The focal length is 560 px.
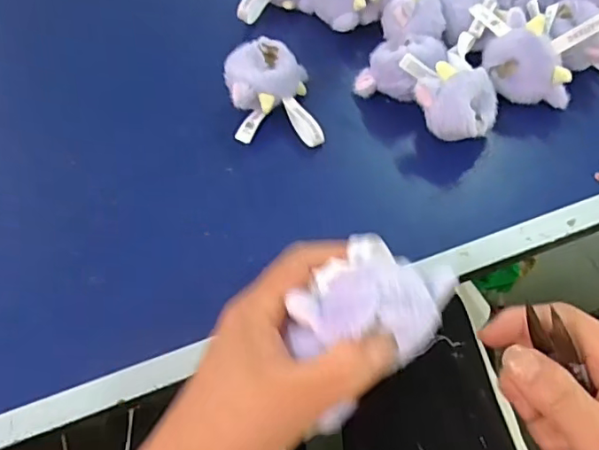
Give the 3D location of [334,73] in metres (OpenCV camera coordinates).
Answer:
(0.029, -0.124, 0.461)

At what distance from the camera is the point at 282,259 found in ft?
0.938

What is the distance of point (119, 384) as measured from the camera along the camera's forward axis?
33.6cm

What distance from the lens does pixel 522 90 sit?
16.74 inches

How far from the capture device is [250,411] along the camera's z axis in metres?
0.253

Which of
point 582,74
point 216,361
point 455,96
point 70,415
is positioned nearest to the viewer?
point 216,361

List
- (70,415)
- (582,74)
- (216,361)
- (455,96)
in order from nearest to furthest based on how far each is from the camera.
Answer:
(216,361) → (70,415) → (455,96) → (582,74)

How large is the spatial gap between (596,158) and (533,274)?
0.570m

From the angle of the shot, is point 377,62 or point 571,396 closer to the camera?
point 571,396

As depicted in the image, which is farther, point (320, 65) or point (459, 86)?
point (320, 65)

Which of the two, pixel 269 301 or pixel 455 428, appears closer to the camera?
pixel 269 301

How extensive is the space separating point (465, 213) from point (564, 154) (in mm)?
89

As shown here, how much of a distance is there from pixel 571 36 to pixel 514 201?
0.127 m

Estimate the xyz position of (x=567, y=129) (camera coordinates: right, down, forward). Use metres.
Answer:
(0.204, -0.072, 0.427)

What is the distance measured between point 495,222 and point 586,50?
0.504 ft

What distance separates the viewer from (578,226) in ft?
1.252

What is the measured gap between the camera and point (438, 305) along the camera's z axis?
0.264 meters

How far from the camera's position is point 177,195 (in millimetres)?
406

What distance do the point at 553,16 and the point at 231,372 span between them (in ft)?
1.206

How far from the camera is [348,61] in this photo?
1.536 feet

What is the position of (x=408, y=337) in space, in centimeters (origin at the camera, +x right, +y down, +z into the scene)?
(4.9, 5.0, 25.3)

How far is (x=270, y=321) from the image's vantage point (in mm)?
274

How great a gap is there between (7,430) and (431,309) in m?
0.249
